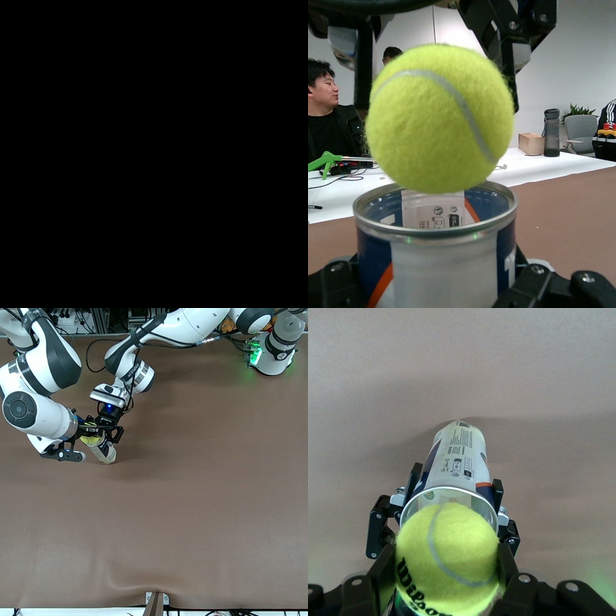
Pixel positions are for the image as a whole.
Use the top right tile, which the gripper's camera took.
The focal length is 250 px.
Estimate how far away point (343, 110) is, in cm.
144.0
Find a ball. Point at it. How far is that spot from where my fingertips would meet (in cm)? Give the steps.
Where the fingertips would meet: at (444, 250), depth ≈ 16.4 cm
Ball: at (440, 119), depth ≈ 7.8 cm
Ahead = object depth - fingertip depth = 7.8 - 16.4 = -8.6 cm
Right of the fingertips ≈ 0.4 cm
Down from the fingertips ≈ -7.4 cm
Total distance = √(ahead² + right² + down²) = √((-8.6)² + 0.4² + (-7.4)²) = 11.4 cm
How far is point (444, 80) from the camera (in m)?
0.078
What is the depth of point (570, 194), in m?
0.705
